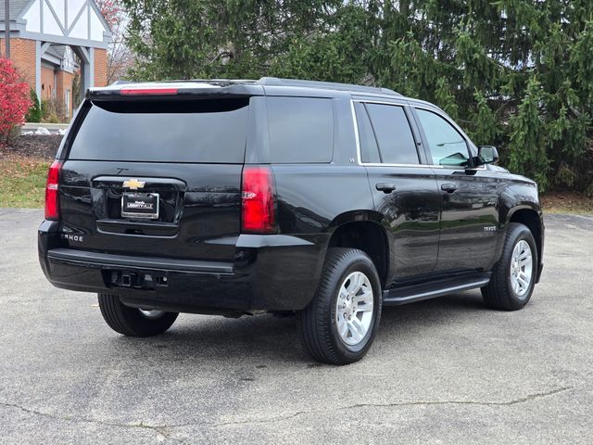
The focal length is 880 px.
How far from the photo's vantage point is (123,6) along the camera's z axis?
23.1 m

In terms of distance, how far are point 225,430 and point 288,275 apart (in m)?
1.19

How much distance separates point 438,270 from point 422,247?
0.42 metres

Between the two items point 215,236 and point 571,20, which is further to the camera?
point 571,20

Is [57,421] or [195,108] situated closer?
[57,421]

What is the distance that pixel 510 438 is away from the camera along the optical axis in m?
4.45

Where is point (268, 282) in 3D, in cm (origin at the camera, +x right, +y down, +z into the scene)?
(-17, 36, 531)

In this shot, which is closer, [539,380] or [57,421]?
[57,421]

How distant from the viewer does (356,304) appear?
6.04 m

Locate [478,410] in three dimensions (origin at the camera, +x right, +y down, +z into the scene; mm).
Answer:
(1015, 1046, 4910)

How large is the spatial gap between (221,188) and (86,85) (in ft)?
117

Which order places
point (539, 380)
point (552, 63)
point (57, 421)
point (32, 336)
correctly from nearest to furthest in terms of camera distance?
point (57, 421) → point (539, 380) → point (32, 336) → point (552, 63)

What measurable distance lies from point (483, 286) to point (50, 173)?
149 inches

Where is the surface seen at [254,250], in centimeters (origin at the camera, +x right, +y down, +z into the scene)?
(-25, 17, 524)

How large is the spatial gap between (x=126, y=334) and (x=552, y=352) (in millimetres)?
3178

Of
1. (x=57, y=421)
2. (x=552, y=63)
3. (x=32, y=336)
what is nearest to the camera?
(x=57, y=421)

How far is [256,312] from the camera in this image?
5473mm

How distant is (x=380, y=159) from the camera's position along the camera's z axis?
20.9ft

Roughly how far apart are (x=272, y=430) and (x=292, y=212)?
1442 mm

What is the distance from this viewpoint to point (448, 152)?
739 centimetres

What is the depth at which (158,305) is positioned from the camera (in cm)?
564

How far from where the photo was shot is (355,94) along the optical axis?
20.9 feet

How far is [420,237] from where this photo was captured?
6.66 meters
